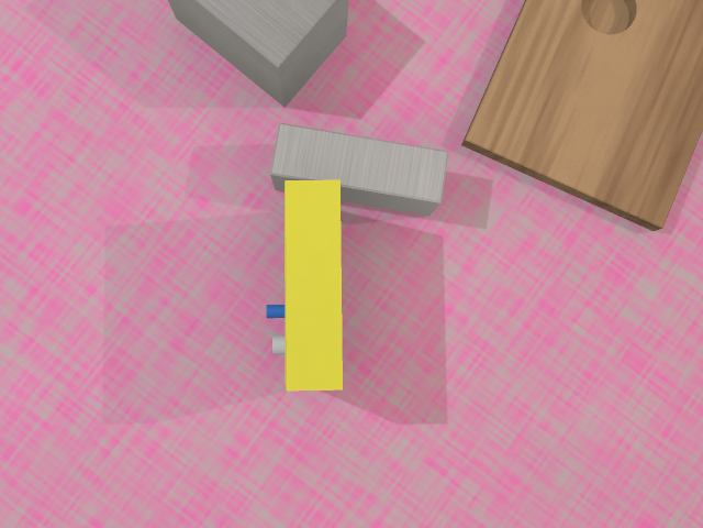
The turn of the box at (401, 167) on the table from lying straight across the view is 9 degrees.
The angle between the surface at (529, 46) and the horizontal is 0 degrees.
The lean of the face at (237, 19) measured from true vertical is 90 degrees.
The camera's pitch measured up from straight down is 5 degrees.
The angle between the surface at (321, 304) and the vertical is 90 degrees.
